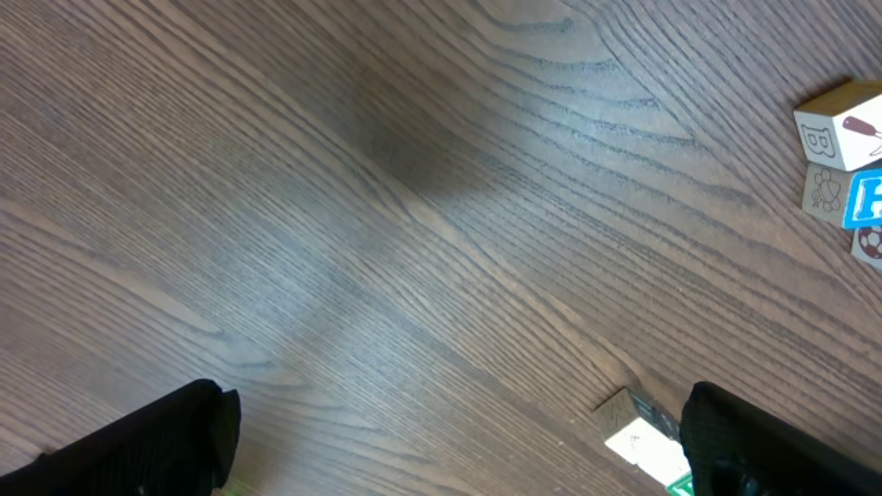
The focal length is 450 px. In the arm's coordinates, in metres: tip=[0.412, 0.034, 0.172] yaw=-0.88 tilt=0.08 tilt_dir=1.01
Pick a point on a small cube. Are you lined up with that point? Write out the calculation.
Small cube: pixel (841, 117)
Going straight down, the gripper lands at: (449, 192)
Offset right in the picture ≈ 0.181 m
Offset up in the picture ≈ 0.048 m
Picture right, in the arm's axes = (cos(yaw), sin(yaw)) = (cos(-0.88), sin(-0.88)) = (0.637, -0.771)
Picture up, in the arm's axes = (-sin(yaw), cos(yaw)) = (0.771, 0.637)
Move = offset right × picture right + offset up × picture up = 0.181 × (0.637, -0.771) + 0.048 × (0.771, 0.637) = (0.152, -0.109) m
New position = tip + move = (0.412, 0.034) + (0.152, -0.109) = (0.564, -0.075) m
Distance to move = √(0.152² + (-0.109)²) = 0.187 m
Lined up (within 0.02 m)? 0.187 ≥ 0.02, so no
